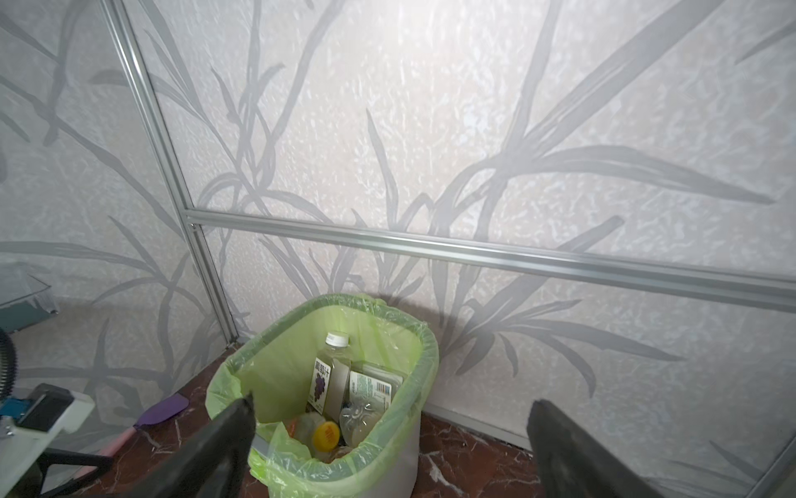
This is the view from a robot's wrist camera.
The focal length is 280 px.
**Relative to my fingertips, how far to the side is the bin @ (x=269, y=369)? Tell me briefly.**
18 cm to the left, more or less.

**What advance is still needed to bring the fingertips level with the bin? Answer in a sentence.**
I'd say 25 cm.

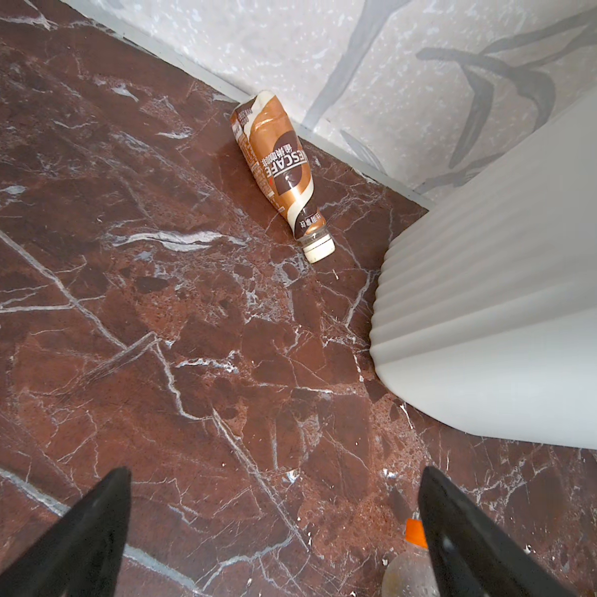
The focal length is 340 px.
**Relative to my fingertips, how far to the side is the white bin @ (x=562, y=320)? Tell me briefly.**
17 cm to the right, more or less.

**What advance is still needed to bring the fingertips level with the white bin @ (x=562, y=320)? Answer in a sentence.**
I'd say 10 cm.

